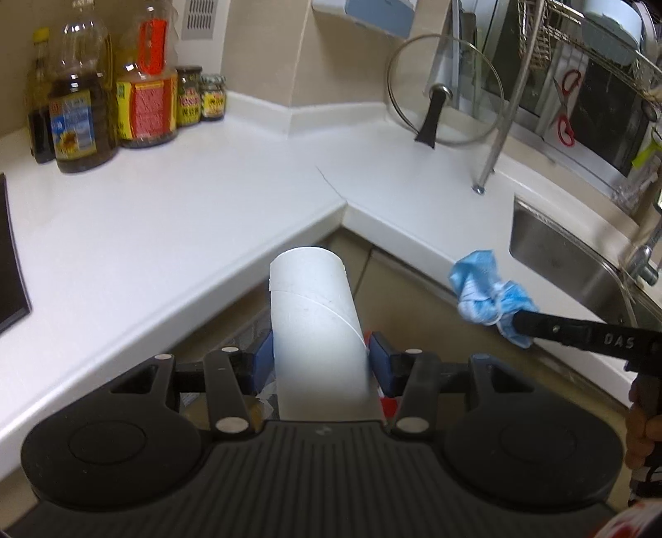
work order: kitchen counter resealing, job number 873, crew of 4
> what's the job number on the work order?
the job number is 873.
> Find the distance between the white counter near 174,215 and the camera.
Approximately 32.0 centimetres.
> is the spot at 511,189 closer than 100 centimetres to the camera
yes
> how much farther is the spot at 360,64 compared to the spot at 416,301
19.0 centimetres more distance.
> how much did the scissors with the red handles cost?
i can't tell what they cost from a photo.
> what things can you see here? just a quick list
white roll, gripper, counter, bottles, jars, lid, sink, scissors, blue and white cloth
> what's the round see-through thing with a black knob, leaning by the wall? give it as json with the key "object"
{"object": "glass pot lid"}
